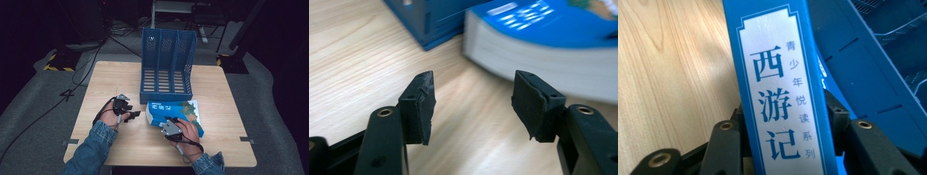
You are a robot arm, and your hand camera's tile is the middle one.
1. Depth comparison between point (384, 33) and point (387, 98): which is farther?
point (384, 33)
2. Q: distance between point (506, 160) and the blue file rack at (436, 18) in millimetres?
141
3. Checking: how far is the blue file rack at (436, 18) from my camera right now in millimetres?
140
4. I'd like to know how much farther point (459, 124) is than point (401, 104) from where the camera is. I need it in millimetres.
69
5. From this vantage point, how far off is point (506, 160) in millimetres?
141
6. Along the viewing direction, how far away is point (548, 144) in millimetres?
158
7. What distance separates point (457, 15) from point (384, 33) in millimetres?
77
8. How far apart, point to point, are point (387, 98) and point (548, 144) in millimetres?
161
